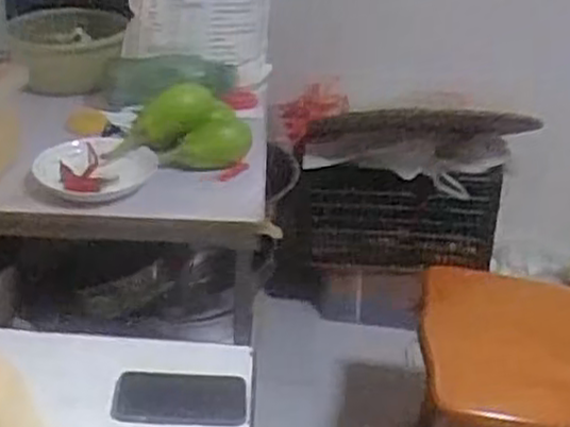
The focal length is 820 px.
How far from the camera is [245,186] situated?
1.325m

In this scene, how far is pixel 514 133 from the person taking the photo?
2.069 m

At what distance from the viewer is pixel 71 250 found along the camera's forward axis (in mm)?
1348

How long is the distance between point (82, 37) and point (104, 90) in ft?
0.872

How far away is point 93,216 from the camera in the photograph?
4.112 ft

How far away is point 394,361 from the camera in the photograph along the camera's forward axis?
2272mm

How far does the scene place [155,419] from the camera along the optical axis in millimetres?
935

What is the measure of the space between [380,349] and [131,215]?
118.7 cm

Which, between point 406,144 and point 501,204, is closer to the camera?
point 406,144

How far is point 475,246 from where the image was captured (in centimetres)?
224.9

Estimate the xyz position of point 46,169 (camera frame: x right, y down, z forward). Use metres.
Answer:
(-0.394, -0.073, 1.323)

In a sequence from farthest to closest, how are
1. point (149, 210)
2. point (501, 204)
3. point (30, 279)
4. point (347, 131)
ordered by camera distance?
point (501, 204)
point (347, 131)
point (30, 279)
point (149, 210)

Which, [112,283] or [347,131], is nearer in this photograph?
[112,283]

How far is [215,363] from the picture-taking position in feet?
3.300

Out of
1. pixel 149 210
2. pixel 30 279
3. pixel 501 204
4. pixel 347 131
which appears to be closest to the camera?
pixel 149 210

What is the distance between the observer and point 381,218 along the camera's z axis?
212.1cm

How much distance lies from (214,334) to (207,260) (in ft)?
0.645

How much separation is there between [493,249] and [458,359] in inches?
35.77

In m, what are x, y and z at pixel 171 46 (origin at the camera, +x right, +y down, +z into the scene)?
(-0.228, -0.339, 1.643)

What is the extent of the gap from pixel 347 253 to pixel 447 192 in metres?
0.293

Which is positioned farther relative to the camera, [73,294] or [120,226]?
[73,294]

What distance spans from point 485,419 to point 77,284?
0.734 m

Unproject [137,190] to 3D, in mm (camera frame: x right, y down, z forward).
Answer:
(-223, -35, 1227)
